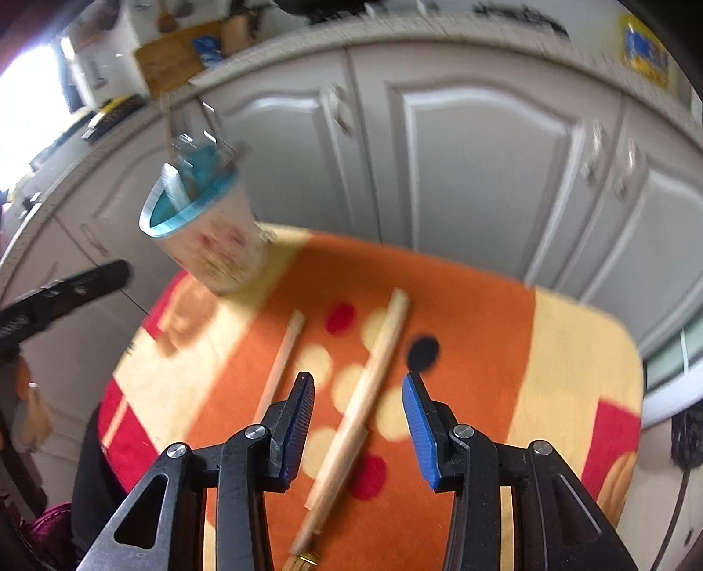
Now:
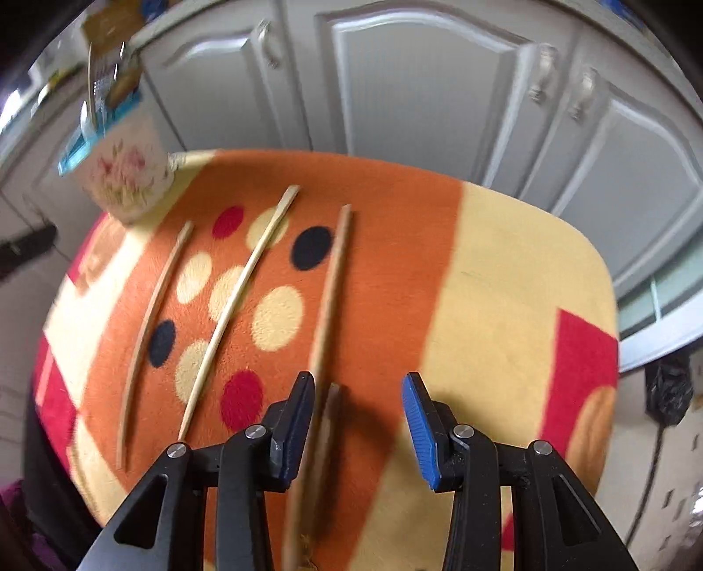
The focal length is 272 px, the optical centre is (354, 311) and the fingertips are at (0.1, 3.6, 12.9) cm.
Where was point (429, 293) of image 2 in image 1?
[511, 392]
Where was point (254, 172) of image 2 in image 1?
[355, 266]
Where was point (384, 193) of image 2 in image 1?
[476, 303]
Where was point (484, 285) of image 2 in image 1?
[549, 383]
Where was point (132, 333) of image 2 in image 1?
[243, 409]
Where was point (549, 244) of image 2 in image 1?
[596, 341]
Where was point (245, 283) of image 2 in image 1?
[369, 383]
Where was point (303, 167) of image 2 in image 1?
[403, 268]
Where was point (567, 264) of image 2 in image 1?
[609, 357]
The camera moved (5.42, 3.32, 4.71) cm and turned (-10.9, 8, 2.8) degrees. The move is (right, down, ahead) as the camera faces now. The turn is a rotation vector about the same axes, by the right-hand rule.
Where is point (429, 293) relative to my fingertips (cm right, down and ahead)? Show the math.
In image 1: (511, 392)
Lens distortion: too large to triangulate
Estimated depth: about 15.7 cm
Right of the camera: about 4.5 cm
Down from the camera: about -1.1 cm
From the fingertips = (right, down, depth) - fingertips = (4.5, -1.1, 15.7) - (0.1, 3.6, 12.9) = (4.4, -4.7, 2.8) cm
Would the fingertips close on that exact spot? no
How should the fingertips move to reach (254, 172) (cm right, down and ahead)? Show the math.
In image 1: (355, 266)
Lens distortion: too large to triangulate
Estimated depth: about 21.6 cm
Right of the camera: about -9.2 cm
Down from the camera: about -12.9 cm
From the fingertips = (right, down, depth) - fingertips = (-9.2, -12.9, 21.6) - (0.1, 3.6, 12.9) = (-9.3, -16.5, 8.7) cm
Would the fingertips close on that exact spot? no
